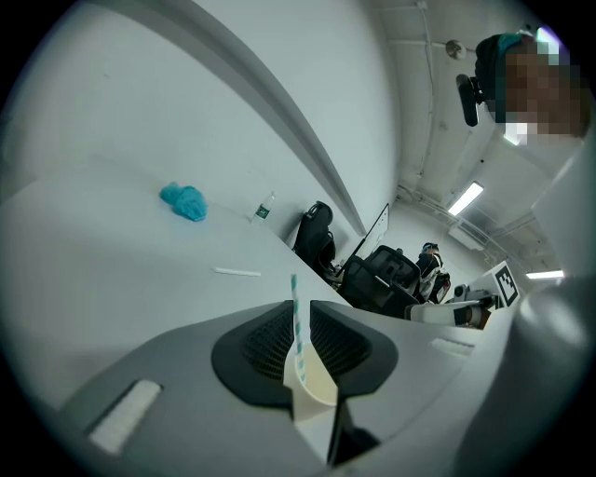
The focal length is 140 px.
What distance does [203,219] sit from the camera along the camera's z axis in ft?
1.464

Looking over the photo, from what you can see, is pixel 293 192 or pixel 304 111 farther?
pixel 293 192

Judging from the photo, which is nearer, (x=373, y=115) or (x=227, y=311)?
(x=227, y=311)

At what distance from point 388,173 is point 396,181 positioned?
94.3cm

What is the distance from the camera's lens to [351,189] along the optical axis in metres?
1.621

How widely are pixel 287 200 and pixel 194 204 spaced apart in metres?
0.921

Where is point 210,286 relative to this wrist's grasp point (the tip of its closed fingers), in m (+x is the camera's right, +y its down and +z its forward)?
(-0.178, 0.043, 0.126)

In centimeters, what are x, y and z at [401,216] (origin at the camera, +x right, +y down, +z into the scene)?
(307.4, -59.9, 365.6)

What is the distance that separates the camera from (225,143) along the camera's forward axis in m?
0.670

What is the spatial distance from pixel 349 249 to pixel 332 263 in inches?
95.51

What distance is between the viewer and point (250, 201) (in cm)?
99.6

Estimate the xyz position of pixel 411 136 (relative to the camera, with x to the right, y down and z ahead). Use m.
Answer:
(1.960, -1.759, 1.759)

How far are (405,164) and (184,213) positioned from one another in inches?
146.81

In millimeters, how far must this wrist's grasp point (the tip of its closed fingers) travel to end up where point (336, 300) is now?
493

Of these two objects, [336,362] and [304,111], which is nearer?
[336,362]

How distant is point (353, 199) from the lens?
1.804 metres

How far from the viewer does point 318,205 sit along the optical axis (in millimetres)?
1264

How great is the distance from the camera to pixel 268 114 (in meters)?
0.717

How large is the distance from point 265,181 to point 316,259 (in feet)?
2.523

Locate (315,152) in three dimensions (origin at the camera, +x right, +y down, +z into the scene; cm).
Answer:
(13.7, -73.3, 111.0)

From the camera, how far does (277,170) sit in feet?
3.316

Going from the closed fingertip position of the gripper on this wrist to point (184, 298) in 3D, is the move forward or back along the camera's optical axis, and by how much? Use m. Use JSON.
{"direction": "forward", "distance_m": 0.066}

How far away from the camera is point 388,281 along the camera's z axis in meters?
0.661

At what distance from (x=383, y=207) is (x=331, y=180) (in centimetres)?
237.4

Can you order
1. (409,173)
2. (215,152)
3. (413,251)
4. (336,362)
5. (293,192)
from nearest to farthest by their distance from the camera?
(336,362) < (215,152) < (293,192) < (409,173) < (413,251)

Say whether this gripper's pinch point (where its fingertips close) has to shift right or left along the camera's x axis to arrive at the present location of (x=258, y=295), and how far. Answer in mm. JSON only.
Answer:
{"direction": "left", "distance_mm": 102}

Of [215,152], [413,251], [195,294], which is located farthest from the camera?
[413,251]
